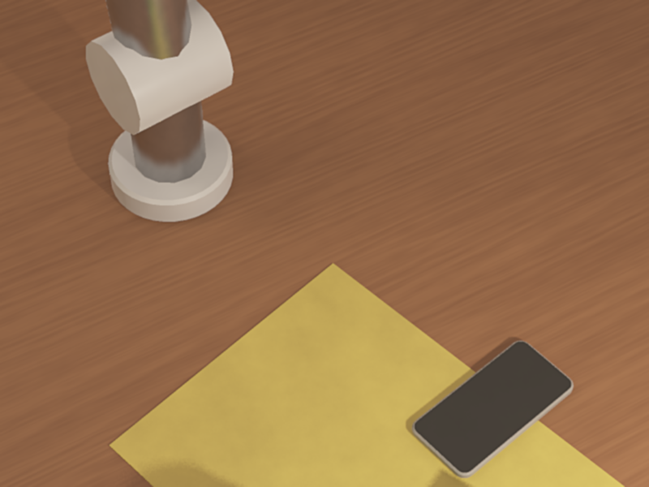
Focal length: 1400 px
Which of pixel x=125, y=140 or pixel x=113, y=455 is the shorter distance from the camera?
pixel x=113, y=455

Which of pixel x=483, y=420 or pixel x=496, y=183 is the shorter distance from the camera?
pixel x=483, y=420

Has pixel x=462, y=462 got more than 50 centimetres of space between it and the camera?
yes

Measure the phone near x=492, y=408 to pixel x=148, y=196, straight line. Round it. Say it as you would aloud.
forty-three centimetres

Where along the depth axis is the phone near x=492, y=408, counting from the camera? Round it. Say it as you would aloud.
one hundred thirty-seven centimetres

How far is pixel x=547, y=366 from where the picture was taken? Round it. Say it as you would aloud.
one hundred forty centimetres

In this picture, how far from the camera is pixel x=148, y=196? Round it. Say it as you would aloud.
one hundred fifty centimetres

